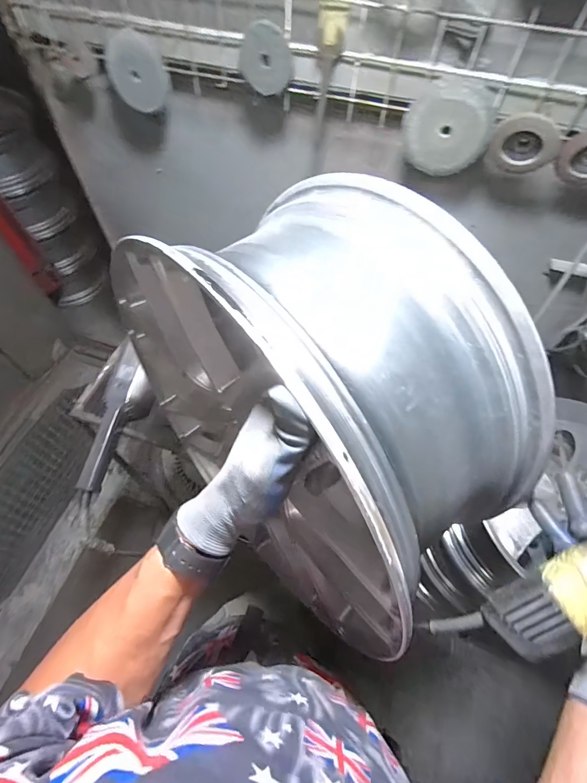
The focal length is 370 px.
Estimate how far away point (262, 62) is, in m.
0.561
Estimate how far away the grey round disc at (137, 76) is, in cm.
62.3
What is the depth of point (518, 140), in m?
0.538
